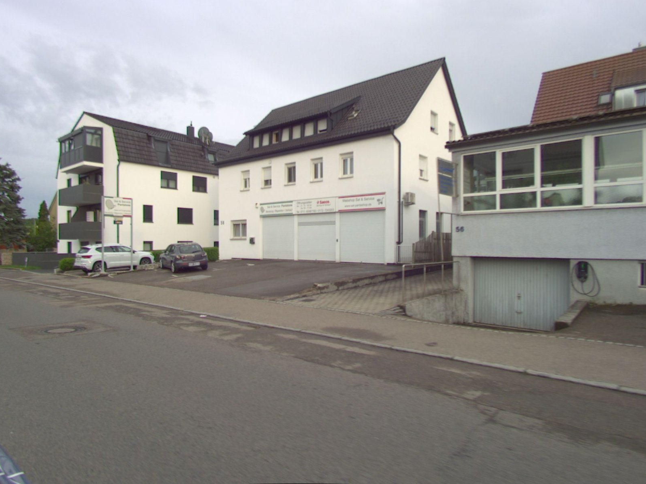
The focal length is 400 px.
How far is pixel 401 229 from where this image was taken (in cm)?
2093

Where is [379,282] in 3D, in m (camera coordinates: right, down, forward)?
(2.12, 1.46, 15.23)

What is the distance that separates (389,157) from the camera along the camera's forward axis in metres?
20.4

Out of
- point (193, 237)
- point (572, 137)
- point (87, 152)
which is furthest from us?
point (193, 237)

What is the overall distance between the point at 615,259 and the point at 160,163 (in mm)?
31021

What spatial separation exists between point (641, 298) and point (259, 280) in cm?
1190

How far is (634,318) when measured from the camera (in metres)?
9.09

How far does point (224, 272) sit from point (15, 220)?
33.6 metres

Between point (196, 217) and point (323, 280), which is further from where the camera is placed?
point (196, 217)

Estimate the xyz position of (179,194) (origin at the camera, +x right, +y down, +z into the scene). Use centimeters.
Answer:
(-1207, -389, 3332)

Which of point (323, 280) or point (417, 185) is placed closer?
point (323, 280)

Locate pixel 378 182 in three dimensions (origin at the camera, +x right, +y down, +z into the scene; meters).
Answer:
(2.84, -3.00, 20.89)

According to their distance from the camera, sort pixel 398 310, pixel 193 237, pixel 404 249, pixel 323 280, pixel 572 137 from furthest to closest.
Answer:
pixel 193 237, pixel 404 249, pixel 323 280, pixel 572 137, pixel 398 310

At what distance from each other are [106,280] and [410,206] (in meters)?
15.8

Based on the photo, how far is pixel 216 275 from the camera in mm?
18582

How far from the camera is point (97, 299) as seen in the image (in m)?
13.0

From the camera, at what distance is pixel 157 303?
11486mm

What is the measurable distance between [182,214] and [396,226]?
20.6 metres

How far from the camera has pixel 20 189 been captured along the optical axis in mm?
41703

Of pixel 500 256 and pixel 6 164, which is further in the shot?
pixel 6 164

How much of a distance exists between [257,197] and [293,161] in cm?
380

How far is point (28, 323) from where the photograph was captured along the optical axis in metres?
8.28

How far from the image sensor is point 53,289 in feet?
54.4
